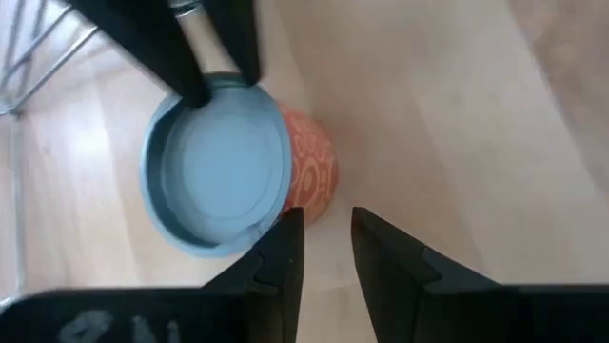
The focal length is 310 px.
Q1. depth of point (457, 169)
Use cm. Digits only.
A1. 12.5

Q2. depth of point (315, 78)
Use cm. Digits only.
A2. 15.1

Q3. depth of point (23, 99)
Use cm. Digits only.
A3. 23.8

